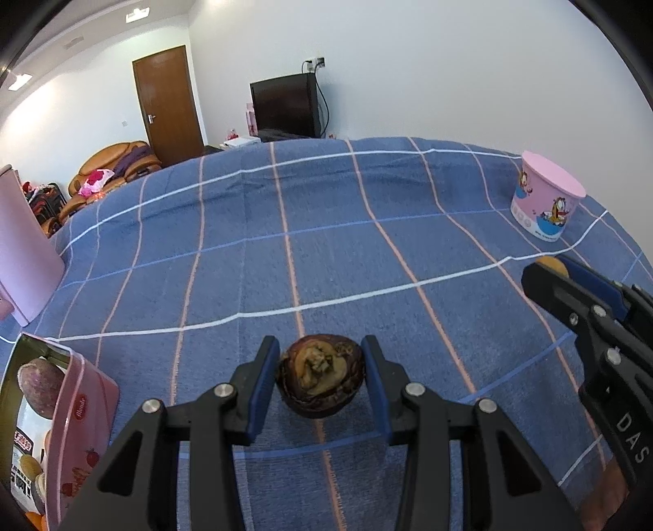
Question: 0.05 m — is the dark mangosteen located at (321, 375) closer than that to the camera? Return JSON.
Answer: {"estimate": false}

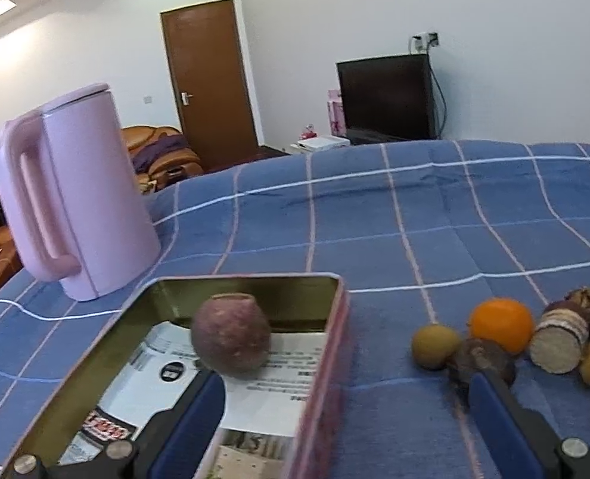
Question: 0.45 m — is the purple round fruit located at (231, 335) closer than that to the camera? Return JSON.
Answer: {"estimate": true}

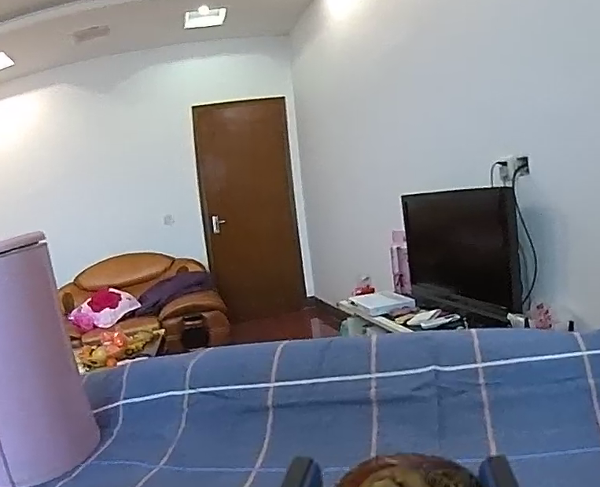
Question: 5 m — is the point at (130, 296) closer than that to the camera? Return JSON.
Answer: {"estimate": true}

